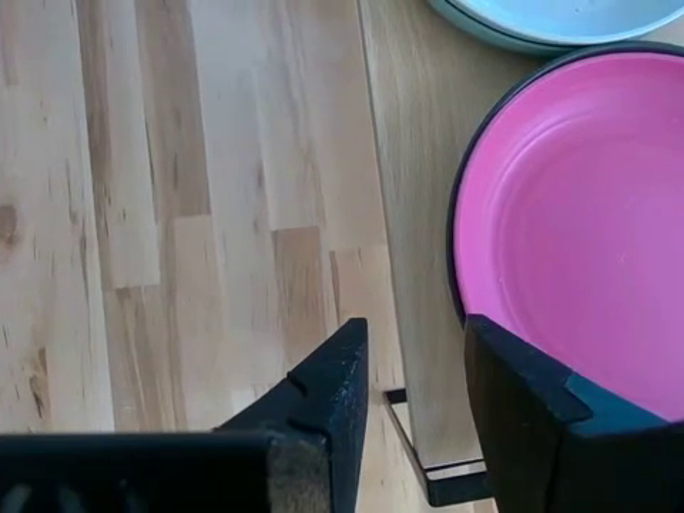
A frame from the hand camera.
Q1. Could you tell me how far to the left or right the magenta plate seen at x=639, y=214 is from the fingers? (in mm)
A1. Right by 120 mm

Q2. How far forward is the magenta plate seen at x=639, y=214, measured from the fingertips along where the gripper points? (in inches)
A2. About 4.9 in

